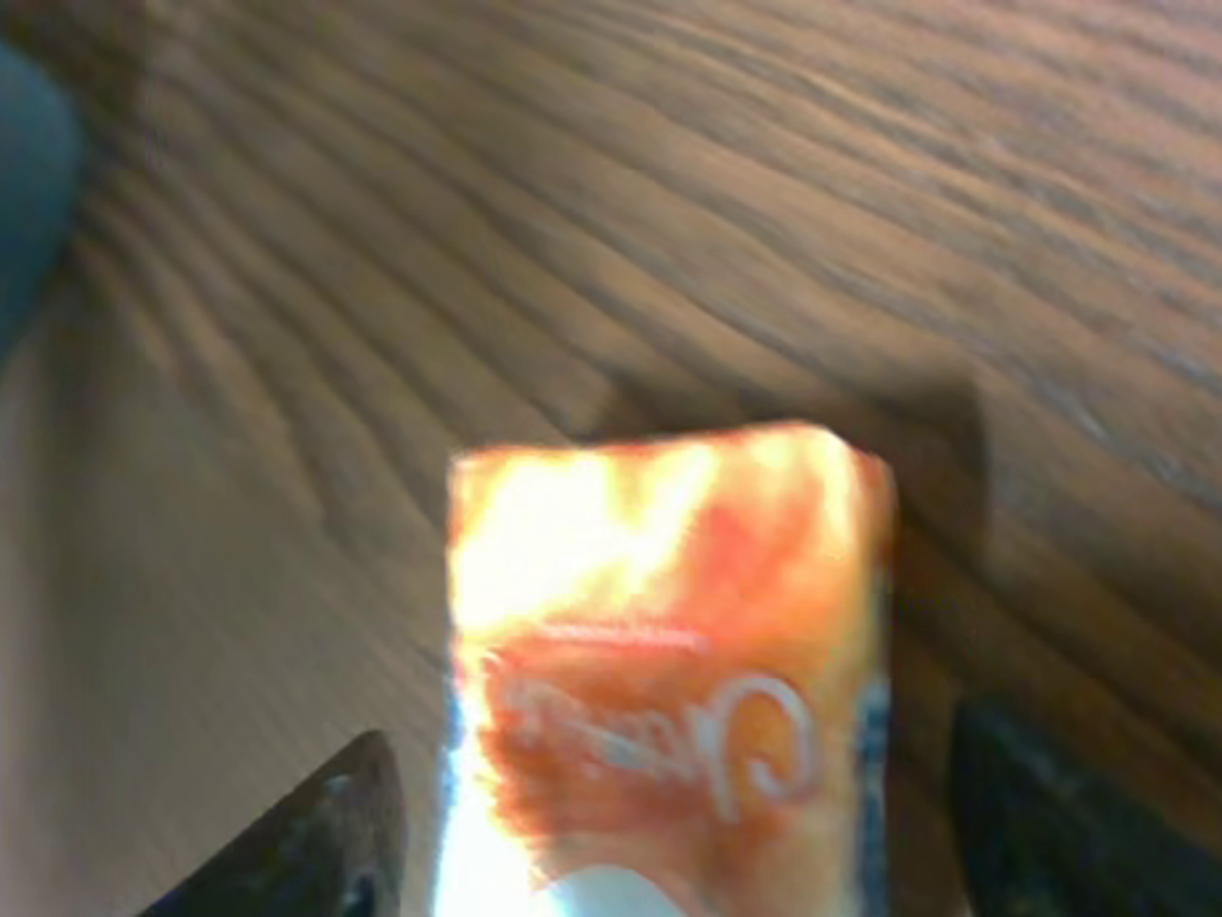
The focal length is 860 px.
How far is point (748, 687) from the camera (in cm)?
8.8
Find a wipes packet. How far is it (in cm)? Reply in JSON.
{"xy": [664, 830], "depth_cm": 8.9}
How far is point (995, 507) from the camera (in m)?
0.109
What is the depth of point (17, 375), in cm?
22.8
